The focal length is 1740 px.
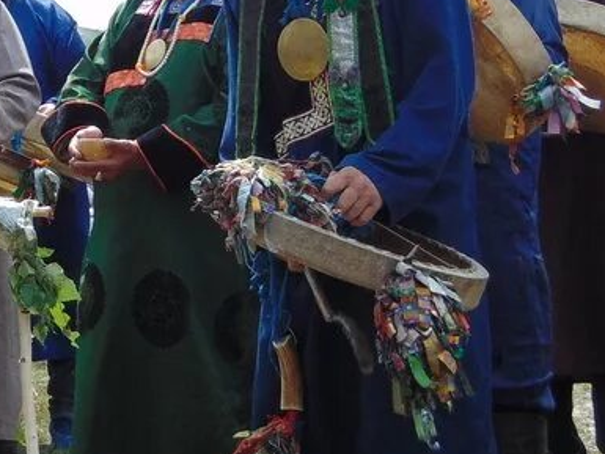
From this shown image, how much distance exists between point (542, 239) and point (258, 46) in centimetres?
266

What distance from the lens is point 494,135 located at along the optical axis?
5.29 m

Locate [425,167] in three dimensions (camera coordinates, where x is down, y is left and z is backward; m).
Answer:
(-0.14, -0.29, -4.24)

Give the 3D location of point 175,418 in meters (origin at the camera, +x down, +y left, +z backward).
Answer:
(0.58, 0.38, -5.24)

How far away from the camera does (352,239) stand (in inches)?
163

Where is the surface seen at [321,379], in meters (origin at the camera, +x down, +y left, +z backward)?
(0.39, -0.05, -4.46)

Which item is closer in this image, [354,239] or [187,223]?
[354,239]

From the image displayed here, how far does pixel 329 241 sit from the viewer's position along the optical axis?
3.95m

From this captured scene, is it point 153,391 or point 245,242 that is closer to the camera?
point 245,242

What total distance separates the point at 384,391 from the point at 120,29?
1.83m

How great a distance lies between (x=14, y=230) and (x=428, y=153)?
1.07m

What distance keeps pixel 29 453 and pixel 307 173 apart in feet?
3.24

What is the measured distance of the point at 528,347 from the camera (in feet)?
18.5

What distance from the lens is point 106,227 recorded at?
538 centimetres

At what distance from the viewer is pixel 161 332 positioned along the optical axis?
5284 millimetres

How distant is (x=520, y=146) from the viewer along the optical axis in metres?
5.81

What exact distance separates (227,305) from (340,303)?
1041mm

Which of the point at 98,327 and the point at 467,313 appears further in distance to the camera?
the point at 98,327

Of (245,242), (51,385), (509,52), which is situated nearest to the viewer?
(245,242)

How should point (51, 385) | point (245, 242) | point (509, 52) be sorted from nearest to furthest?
point (245, 242) → point (509, 52) → point (51, 385)

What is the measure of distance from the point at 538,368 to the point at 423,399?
1565 millimetres

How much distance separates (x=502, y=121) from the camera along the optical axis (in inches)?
207

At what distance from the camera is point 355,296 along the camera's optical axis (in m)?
4.32
